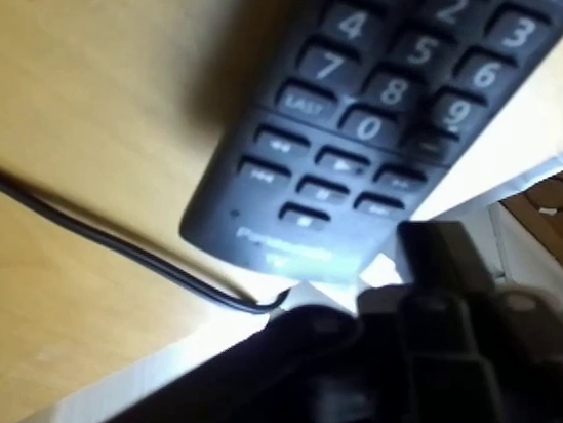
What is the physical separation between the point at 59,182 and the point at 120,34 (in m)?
0.05

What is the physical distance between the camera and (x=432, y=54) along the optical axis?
0.14 meters

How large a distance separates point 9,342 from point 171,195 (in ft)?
0.32

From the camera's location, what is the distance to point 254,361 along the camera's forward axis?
0.361 ft

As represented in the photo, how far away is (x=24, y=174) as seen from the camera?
0.20 metres

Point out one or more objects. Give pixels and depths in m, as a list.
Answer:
- remote (390,72): 0.143 m

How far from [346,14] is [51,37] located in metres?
0.07

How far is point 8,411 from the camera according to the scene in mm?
302

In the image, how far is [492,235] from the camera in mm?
1262

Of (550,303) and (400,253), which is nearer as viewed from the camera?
(550,303)

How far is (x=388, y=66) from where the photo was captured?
0.470 feet

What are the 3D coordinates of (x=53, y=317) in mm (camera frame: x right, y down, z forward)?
(-75, 35, 251)

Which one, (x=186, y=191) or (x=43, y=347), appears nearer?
(x=186, y=191)

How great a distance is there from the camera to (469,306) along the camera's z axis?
0.428 ft

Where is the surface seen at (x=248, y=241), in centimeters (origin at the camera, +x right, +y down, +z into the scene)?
(-0.8, 0.7, 18.4)

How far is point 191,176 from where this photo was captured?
0.20 meters

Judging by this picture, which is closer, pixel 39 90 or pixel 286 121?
pixel 286 121

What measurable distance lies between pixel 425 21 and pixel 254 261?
78mm
